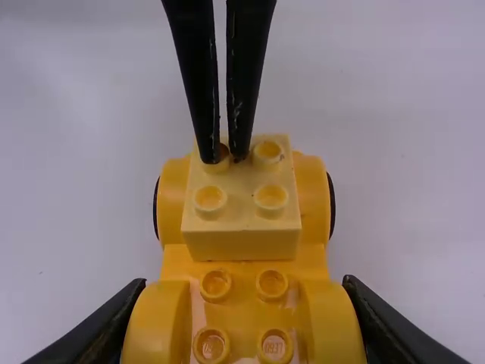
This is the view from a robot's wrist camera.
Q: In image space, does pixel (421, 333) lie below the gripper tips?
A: Yes.
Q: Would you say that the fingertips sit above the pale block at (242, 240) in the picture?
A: No.
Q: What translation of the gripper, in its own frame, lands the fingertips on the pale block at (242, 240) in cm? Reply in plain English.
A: In gripper coordinates, the offset from the fingertips to the pale block is 0.1 centimetres to the left, 2.4 centimetres up and 0.3 centimetres back.
